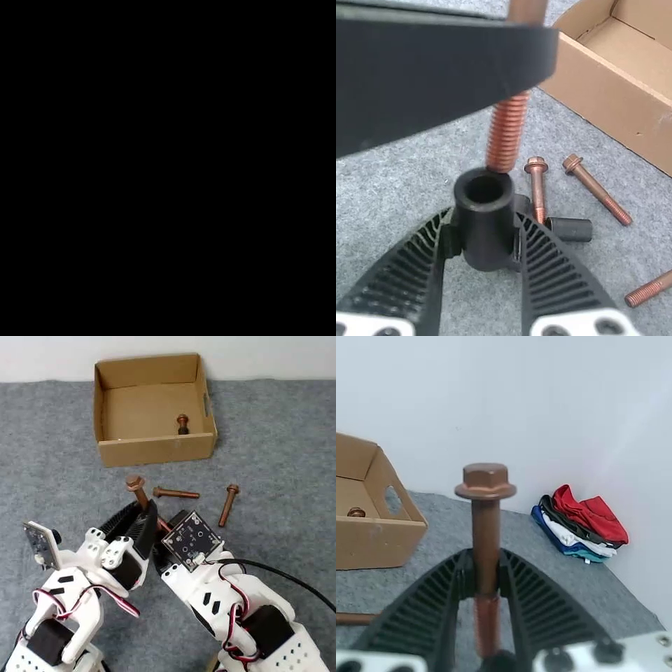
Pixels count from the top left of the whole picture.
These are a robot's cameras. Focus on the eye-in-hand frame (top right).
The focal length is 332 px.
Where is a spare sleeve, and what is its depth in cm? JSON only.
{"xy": [571, 228], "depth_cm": 25.8}
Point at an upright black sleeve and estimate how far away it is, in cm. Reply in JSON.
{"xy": [484, 215], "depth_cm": 9.6}
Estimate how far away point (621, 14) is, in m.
0.43
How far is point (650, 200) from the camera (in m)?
0.30
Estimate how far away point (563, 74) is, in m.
0.32
